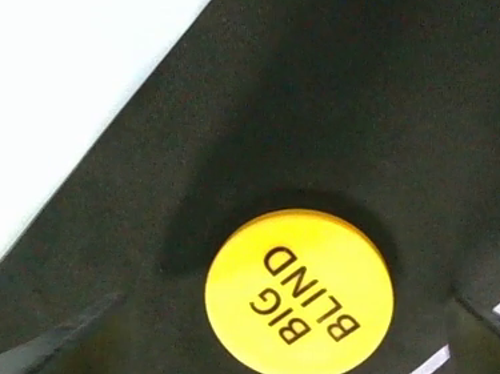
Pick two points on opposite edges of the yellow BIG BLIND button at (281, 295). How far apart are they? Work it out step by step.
Actual span ≈ 5.0 cm
Opposite edges: (206, 295), (392, 295)
Span in pixels = 392 - 206 = 186 px
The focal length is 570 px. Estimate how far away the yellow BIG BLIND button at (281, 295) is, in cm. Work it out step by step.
Distance from the camera = focal length * actual span / span in pixels = 570 * 5.0 / 186 = 15.3 cm
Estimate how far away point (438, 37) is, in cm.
13.1
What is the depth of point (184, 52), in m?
0.14
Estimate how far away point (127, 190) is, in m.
0.15
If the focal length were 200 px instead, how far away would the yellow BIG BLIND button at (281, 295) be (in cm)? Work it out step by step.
Distance from the camera = focal length * actual span / span in pixels = 200 * 5.0 / 186 = 5.4 cm
